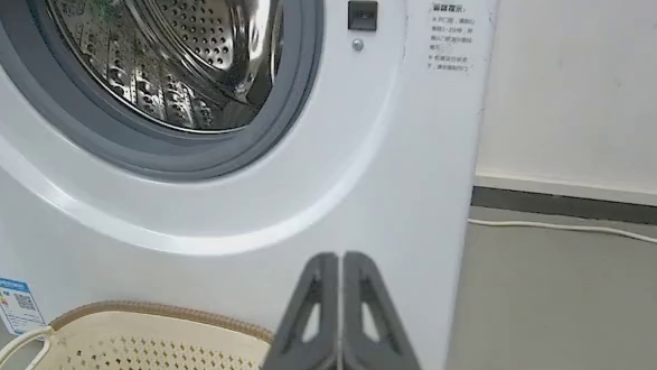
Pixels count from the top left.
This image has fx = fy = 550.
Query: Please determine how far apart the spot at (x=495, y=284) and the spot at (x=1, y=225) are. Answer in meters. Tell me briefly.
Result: Just about 0.711 metres.
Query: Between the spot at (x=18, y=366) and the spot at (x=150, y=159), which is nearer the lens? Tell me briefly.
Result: The spot at (x=150, y=159) sits closer.
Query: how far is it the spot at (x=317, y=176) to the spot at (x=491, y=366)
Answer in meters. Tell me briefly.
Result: Roughly 0.418 metres.
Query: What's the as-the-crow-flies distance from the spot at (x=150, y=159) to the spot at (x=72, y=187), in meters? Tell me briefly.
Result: 0.114 metres
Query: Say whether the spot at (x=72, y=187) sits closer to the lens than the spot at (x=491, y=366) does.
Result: yes
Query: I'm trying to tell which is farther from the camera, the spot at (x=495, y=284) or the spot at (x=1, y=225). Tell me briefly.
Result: The spot at (x=495, y=284), it's more distant.
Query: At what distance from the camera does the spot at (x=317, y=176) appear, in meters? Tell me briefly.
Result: 0.508 metres, roughly.
